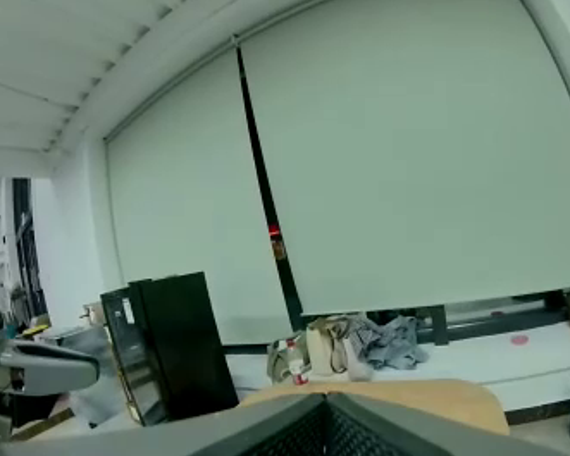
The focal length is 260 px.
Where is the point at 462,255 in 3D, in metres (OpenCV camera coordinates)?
(0.840, 0.113, 1.056)

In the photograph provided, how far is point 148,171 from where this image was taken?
2.121m

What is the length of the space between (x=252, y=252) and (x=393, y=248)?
2.767 feet

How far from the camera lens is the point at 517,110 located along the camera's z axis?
90.7cm

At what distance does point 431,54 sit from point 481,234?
37.93 inches

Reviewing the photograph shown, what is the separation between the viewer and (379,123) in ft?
4.114

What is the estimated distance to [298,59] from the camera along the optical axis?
1478mm

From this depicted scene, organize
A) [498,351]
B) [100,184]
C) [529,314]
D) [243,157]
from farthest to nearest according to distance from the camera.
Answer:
[100,184]
[243,157]
[529,314]
[498,351]

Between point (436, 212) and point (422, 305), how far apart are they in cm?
47.8

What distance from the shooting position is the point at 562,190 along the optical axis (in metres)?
0.803

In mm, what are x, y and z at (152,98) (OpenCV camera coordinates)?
(-1145, -1112, 2094)

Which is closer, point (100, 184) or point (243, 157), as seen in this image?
point (243, 157)

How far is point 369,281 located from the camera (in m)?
1.298

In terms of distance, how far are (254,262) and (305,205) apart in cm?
47.8

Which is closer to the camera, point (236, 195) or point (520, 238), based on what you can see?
point (520, 238)

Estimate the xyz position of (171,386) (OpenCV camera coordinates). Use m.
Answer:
(-0.505, 0.649, 0.958)

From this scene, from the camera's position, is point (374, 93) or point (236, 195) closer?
point (374, 93)

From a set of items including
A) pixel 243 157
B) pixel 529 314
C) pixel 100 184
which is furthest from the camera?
pixel 100 184

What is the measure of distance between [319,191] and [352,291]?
58.0 centimetres

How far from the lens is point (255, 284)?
1607mm

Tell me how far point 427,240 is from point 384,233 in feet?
0.719

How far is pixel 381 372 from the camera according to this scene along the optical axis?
1.028 m

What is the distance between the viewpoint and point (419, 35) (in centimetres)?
113.1
